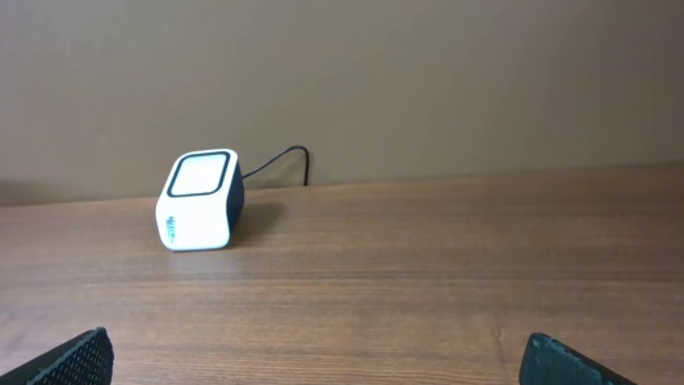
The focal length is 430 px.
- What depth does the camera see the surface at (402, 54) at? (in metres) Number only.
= 0.556
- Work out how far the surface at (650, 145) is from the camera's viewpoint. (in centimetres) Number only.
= 58.4
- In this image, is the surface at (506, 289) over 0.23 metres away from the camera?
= yes
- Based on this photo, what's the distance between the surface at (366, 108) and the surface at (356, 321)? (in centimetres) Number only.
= 31.8
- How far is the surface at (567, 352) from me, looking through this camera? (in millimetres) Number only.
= 82
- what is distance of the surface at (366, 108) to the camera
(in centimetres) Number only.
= 59.2
